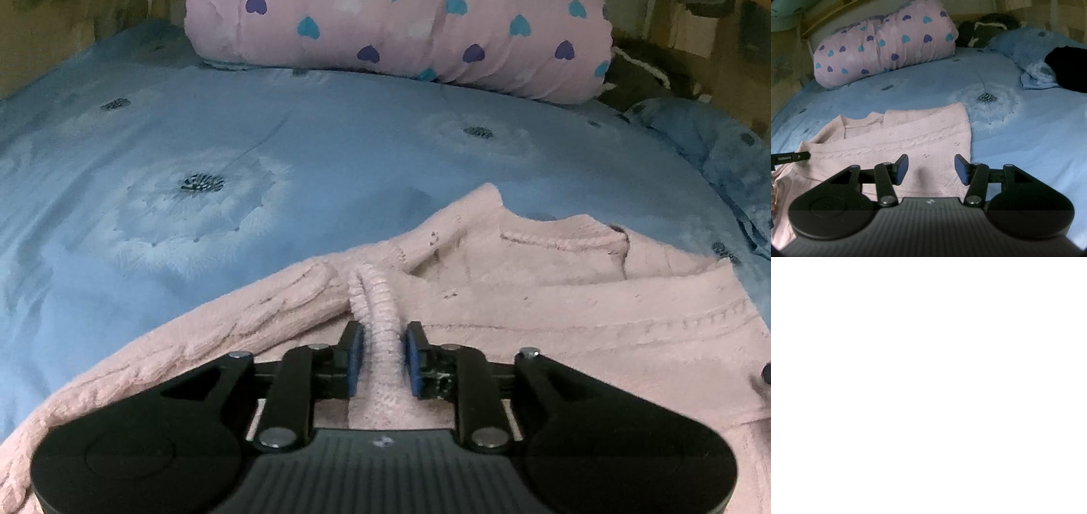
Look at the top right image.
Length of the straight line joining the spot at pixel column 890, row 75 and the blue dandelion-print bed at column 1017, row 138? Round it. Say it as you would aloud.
twenty-six inches
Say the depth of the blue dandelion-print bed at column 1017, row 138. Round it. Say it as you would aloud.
eight inches
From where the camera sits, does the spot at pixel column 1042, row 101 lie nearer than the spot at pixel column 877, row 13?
yes
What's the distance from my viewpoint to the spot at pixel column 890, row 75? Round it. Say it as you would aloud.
twenty-seven inches
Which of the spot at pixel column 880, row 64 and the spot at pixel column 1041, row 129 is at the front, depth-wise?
the spot at pixel column 1041, row 129
